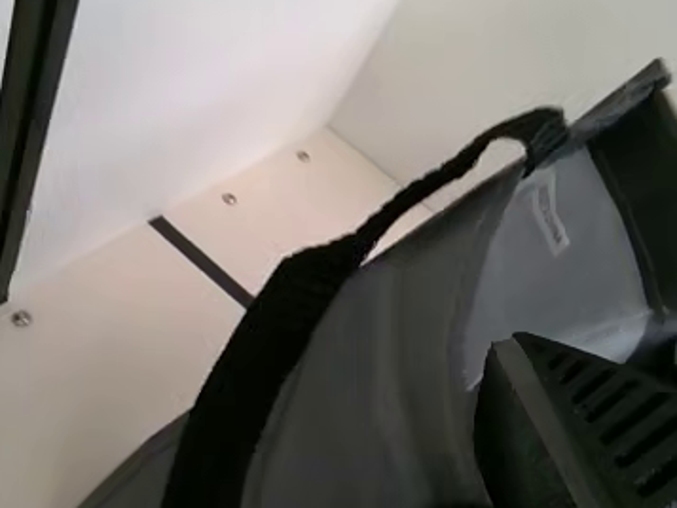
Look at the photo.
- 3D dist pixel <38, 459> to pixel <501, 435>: 42.2cm
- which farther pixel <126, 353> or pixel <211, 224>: Pixel <211, 224>
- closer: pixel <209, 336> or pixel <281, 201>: Pixel <209, 336>
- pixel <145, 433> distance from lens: 50.3cm
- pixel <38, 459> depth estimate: 45.3cm
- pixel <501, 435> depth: 10.5cm
